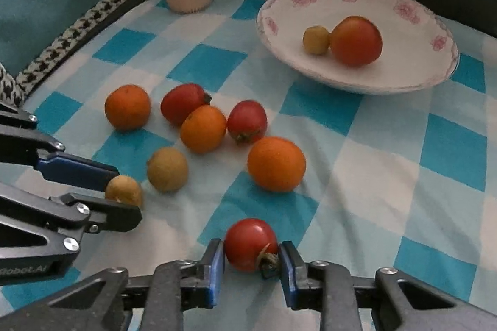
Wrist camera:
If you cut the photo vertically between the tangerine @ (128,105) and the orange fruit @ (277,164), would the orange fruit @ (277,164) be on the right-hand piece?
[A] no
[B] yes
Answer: [B]
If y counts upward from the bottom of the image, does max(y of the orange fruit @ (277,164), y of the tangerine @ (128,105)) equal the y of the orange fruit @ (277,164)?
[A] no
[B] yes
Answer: [A]
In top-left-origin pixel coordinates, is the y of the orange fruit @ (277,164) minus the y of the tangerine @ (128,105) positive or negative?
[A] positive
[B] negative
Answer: [A]
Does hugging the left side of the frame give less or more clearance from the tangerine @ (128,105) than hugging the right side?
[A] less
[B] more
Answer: [A]
